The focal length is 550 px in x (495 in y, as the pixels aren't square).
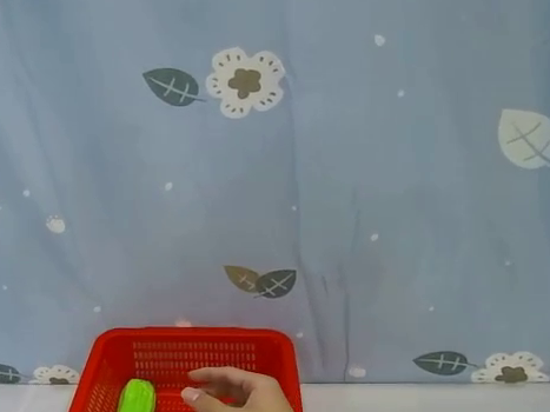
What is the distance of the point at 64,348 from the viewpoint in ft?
2.387

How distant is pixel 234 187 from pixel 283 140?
0.267 ft

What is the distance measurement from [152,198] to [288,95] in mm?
200

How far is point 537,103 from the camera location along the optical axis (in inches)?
24.46

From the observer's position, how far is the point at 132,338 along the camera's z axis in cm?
71.4

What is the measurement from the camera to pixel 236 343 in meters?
0.719

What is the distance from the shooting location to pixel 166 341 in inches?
28.20

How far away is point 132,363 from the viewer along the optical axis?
720 millimetres

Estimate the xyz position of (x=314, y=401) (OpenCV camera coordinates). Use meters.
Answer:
(0.052, 0.296, 0.761)

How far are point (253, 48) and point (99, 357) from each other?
1.484 feet

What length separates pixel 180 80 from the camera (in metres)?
0.570

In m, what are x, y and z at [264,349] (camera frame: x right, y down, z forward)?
(-0.014, 0.203, 0.700)

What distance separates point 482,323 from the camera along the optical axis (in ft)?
2.470

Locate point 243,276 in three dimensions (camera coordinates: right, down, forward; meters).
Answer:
(-0.041, 0.099, 0.692)

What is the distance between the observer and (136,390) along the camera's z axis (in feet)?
2.273

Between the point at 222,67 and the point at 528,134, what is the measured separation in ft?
1.041
